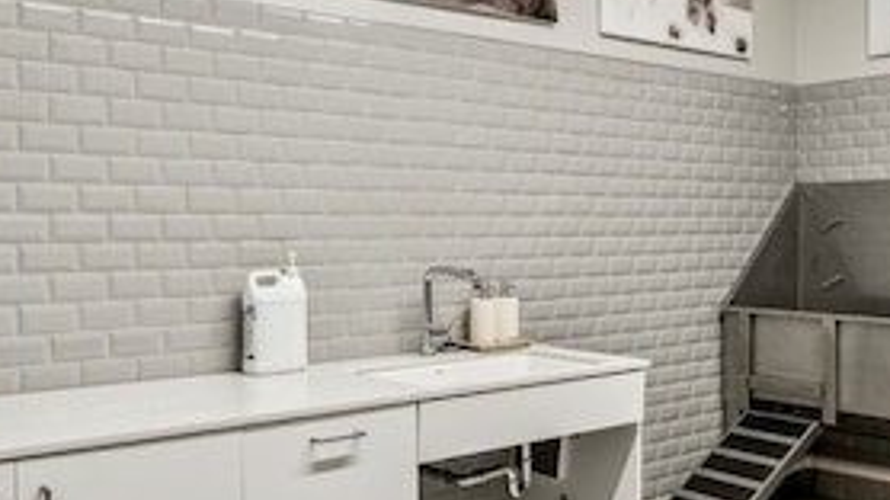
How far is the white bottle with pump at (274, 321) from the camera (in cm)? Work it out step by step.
Endpoints: (289, 252), (289, 373)
Physical size ≈ 37.4 cm
Size in the image = 373 − 252 = 121 px
Focal length ≈ 980 px
Depth = focal length × physical size / size in the image = 980 × 37.4 / 121 = 302.9 cm
